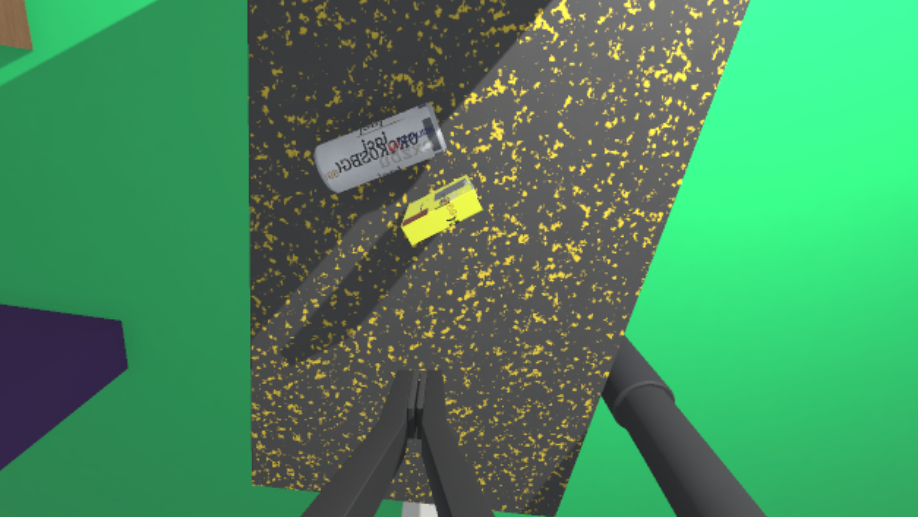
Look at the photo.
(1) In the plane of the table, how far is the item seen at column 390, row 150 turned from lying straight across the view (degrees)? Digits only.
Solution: 19
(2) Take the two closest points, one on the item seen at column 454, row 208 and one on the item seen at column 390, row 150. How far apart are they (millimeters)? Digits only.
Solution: 36
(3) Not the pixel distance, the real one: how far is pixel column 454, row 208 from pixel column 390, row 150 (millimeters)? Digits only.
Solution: 98
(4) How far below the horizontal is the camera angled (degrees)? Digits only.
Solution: 71
